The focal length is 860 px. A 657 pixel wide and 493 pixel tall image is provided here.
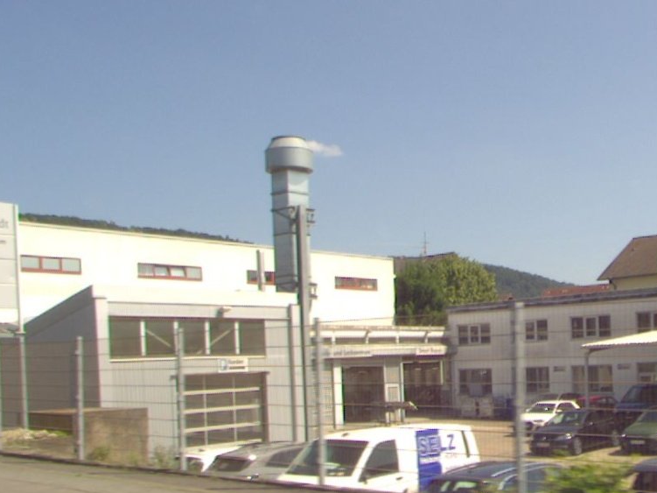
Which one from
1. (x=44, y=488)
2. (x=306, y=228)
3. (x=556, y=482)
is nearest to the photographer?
(x=556, y=482)

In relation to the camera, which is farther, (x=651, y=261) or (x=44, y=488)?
(x=651, y=261)

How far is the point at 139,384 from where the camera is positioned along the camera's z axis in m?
23.0

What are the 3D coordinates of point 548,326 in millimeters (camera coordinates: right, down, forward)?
(12091, 4124, 46147)

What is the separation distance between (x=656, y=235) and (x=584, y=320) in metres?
34.8

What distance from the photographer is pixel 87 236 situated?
5168 centimetres

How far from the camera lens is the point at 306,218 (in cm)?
2733

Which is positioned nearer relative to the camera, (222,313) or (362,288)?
(222,313)

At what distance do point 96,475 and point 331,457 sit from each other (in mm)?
3522

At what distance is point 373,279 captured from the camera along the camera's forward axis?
66783 millimetres

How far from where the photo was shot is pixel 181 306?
948 inches

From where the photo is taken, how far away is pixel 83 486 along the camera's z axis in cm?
990

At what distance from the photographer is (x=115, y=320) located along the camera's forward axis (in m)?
24.6

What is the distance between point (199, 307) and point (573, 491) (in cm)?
1874

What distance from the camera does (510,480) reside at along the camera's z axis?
6918mm

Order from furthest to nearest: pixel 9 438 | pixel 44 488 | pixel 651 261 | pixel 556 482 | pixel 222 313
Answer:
1. pixel 651 261
2. pixel 222 313
3. pixel 9 438
4. pixel 44 488
5. pixel 556 482

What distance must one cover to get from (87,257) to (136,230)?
11.3 feet

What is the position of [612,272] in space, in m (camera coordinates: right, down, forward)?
(24.51, 1.95, 71.83)

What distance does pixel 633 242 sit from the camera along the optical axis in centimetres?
7620

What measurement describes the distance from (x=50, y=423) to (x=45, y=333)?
616cm

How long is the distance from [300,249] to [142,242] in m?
28.4

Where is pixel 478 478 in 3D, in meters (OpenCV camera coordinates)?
(1.29, 1.91, 7.16)

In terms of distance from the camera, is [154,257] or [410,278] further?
[410,278]
